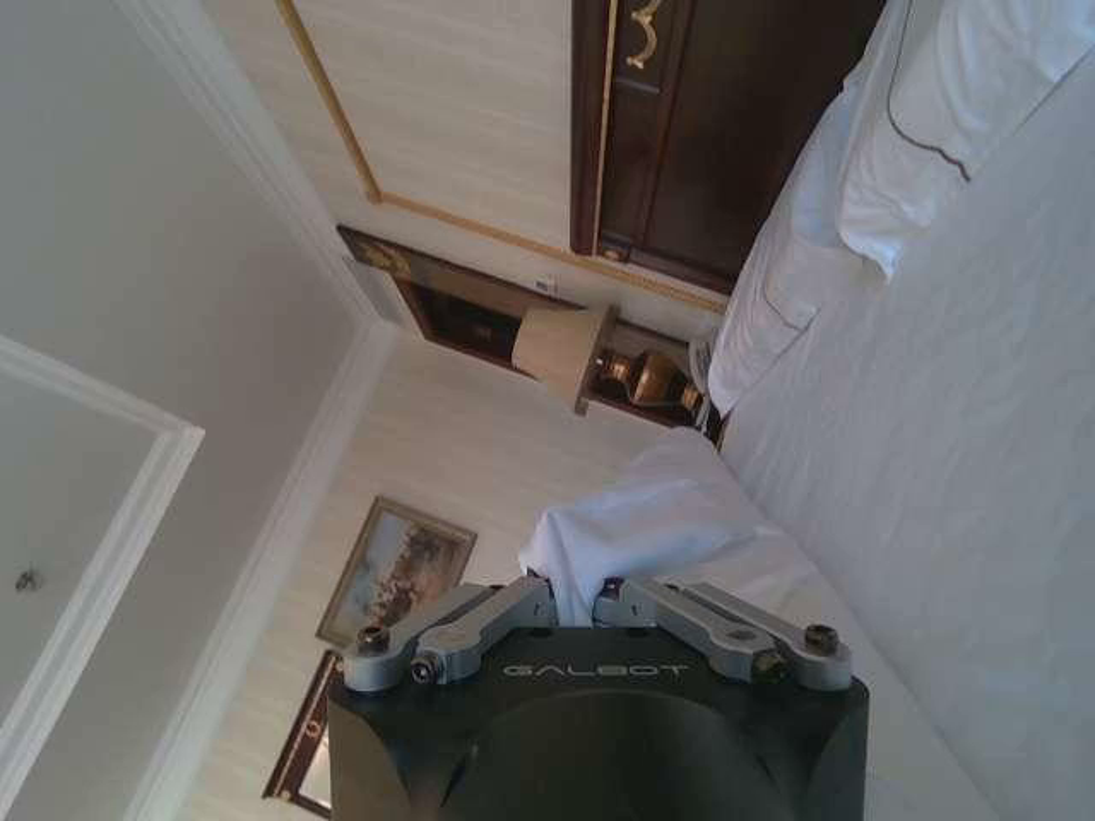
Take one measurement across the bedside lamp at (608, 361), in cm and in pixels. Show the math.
True size ≈ 60.9 cm
Edge pixels: (512, 357), (676, 364)
Apparent size = √((676 - 512)² + (364 - 357)²) = 164 px
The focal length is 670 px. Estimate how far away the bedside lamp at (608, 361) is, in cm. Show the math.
Depth = focal length × true size / apparent size = 670 × 60.9 / 164 = 248.8 cm
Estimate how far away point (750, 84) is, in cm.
128.6
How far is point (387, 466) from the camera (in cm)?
372.3
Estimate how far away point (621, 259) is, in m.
2.027
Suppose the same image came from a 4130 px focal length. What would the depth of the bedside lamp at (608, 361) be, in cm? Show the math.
Depth = focal length × true size / apparent size = 4130 × 60.9 / 164 = 1533.6 cm
